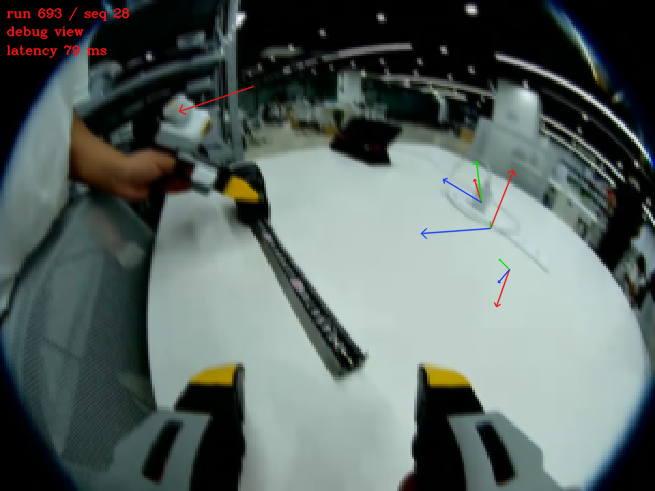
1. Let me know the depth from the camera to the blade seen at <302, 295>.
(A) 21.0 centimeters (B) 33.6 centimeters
(A) 21.0 centimeters
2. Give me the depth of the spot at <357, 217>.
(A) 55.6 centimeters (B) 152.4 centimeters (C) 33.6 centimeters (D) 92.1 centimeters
(C) 33.6 centimeters
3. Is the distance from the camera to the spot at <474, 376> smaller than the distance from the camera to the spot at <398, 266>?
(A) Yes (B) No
(A) Yes
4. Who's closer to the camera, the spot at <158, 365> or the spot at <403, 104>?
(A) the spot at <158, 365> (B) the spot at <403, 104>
(A) the spot at <158, 365>
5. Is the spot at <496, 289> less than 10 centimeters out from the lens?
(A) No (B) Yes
(A) No
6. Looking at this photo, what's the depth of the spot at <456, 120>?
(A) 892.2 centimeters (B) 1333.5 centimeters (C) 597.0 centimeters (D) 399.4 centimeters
(D) 399.4 centimeters
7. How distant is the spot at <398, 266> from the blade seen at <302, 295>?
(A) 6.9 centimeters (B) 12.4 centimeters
(B) 12.4 centimeters
